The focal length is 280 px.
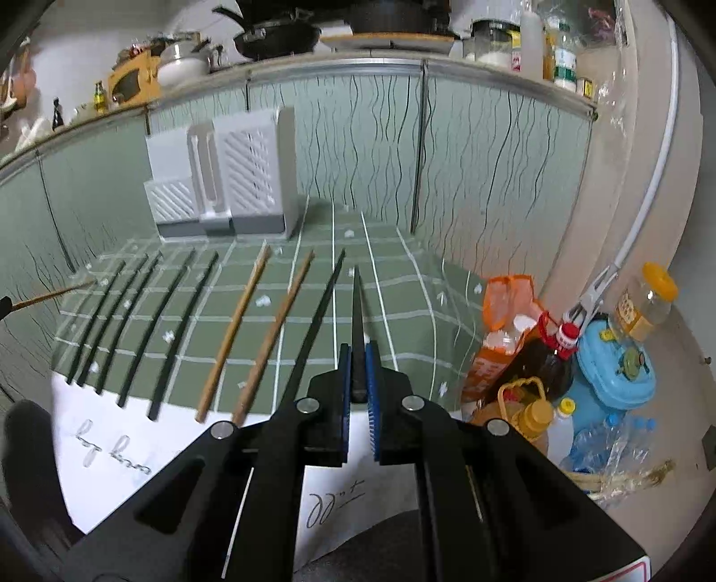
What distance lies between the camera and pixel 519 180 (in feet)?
1.77

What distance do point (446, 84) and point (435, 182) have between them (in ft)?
0.79

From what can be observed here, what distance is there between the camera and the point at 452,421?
7.1 cm

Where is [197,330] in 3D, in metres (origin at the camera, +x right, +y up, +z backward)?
(-0.156, -0.043, -0.238)

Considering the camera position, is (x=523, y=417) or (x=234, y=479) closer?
(x=234, y=479)

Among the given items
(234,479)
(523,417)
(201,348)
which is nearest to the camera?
(234,479)

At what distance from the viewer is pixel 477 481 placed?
58 millimetres

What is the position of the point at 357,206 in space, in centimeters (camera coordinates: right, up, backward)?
(0.5, 20.8, -69.8)

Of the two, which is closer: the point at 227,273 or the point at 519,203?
the point at 227,273

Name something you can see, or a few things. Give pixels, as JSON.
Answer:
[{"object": "black chopstick", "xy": [356, 313]}]

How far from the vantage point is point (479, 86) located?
436 mm

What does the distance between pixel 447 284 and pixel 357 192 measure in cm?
43.5

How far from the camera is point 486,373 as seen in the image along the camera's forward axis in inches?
19.87

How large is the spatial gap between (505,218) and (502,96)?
1.003 feet

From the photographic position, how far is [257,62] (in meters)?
0.71

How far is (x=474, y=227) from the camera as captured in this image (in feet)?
2.10

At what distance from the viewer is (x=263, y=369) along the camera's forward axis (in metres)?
0.21

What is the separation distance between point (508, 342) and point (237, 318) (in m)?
0.55
